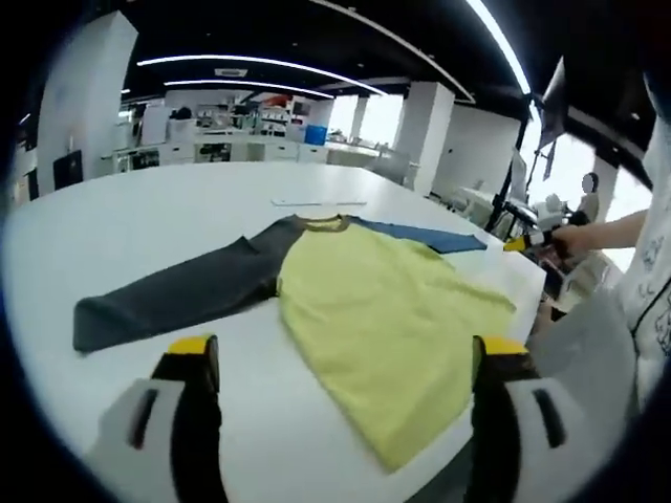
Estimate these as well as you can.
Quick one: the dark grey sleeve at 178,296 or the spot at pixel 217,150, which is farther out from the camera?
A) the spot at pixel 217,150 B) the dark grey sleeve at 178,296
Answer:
A) the spot at pixel 217,150
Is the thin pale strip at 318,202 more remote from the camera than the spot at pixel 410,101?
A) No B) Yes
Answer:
A) No
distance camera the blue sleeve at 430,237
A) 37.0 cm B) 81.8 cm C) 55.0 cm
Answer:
C) 55.0 cm
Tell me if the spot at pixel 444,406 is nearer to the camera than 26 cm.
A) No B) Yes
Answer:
B) Yes
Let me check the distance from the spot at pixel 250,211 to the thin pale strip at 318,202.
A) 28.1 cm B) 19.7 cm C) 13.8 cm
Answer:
B) 19.7 cm
